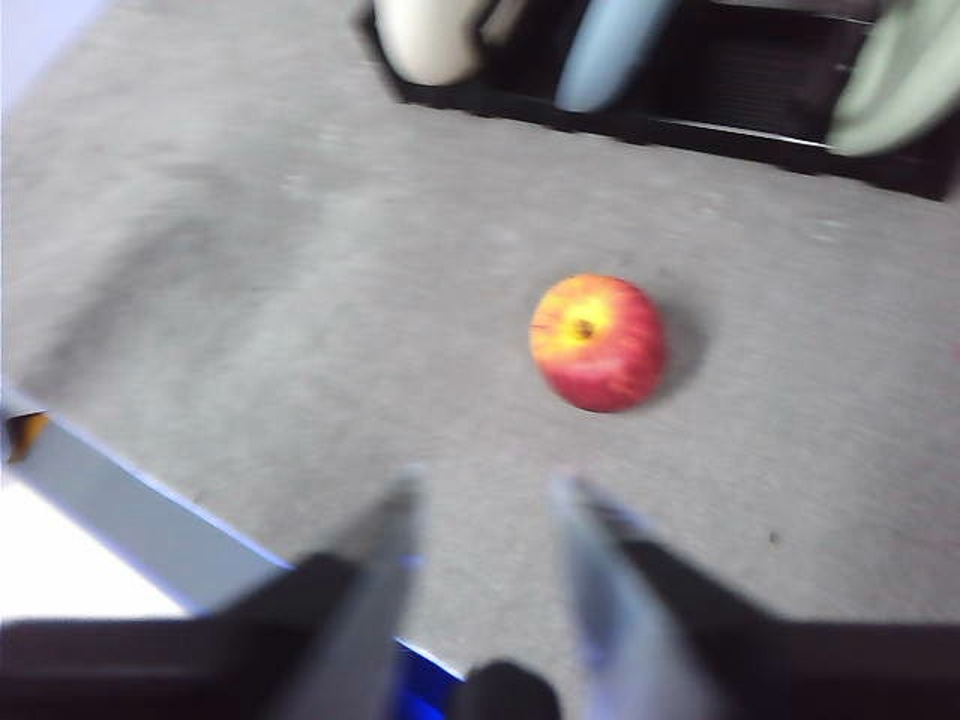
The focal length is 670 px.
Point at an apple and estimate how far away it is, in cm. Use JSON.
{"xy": [597, 348], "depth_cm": 33.5}
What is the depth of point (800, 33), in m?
0.447
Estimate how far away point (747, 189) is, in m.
0.420
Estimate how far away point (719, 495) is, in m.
0.349
